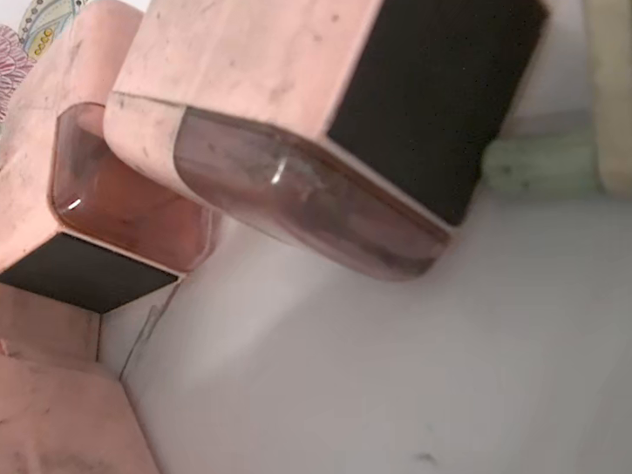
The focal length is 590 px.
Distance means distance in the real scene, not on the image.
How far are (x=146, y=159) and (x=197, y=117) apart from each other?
0.063 feet

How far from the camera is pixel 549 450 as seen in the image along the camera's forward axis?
0.100 metres

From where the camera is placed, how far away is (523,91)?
4.96 inches

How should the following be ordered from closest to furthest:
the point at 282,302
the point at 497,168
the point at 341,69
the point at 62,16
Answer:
the point at 341,69, the point at 497,168, the point at 282,302, the point at 62,16

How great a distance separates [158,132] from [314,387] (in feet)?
0.198

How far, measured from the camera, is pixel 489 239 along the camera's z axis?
4.58 inches

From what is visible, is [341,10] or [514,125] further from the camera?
[514,125]

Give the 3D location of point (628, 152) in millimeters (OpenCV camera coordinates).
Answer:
(45, -12, 101)

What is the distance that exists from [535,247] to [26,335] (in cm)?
14.0

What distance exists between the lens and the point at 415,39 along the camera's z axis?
102 millimetres

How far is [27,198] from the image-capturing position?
0.481 feet

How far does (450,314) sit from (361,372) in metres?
0.021

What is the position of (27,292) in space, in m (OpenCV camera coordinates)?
(-0.091, 0.016, 0.170)

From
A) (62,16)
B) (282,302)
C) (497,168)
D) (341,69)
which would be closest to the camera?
(341,69)

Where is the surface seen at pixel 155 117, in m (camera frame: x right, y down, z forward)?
(-0.034, -0.024, 0.118)

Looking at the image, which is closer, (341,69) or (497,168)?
(341,69)

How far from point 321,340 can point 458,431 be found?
34 millimetres

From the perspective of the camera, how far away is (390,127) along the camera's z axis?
103 mm

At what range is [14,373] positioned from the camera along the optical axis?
13.9 cm

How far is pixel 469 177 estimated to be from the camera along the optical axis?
0.121 meters

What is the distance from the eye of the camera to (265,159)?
0.098 meters

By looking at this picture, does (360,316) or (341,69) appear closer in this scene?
(341,69)

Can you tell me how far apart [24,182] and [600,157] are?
13.2cm
